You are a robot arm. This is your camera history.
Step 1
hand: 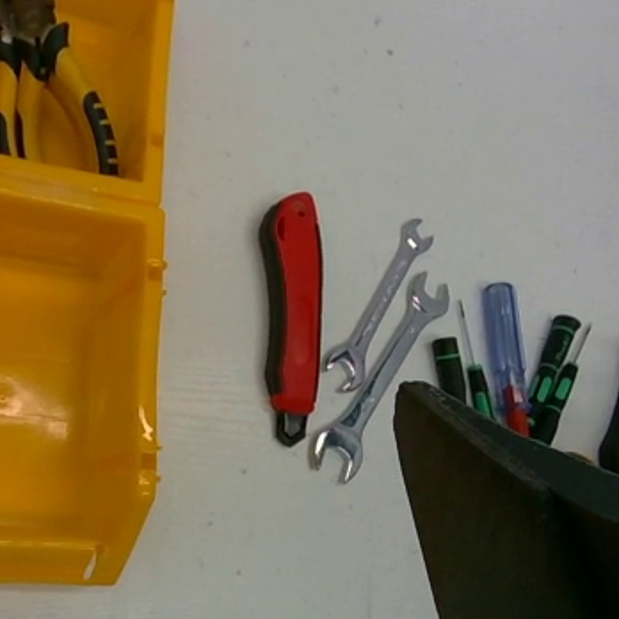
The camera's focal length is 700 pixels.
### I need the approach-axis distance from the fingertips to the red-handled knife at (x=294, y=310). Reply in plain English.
Roughly 19 cm ahead of the tips.

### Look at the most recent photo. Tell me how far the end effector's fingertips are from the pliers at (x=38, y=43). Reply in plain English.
About 28 cm straight-line.

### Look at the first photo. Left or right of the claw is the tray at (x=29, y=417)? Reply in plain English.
Left, no doubt.

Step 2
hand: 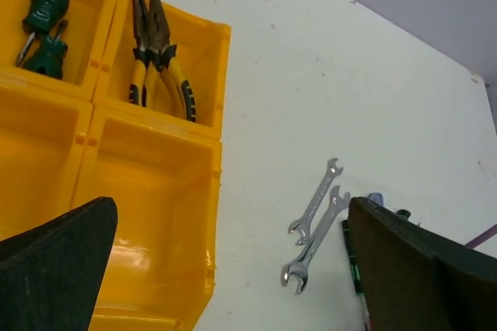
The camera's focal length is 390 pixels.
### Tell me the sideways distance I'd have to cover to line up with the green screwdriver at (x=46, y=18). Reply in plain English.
18 cm to the left, more or less.

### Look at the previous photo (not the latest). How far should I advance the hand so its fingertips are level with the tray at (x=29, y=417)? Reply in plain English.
That'd be 11 cm.

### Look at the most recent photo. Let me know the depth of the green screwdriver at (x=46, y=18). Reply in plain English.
I'd estimate 36 cm.

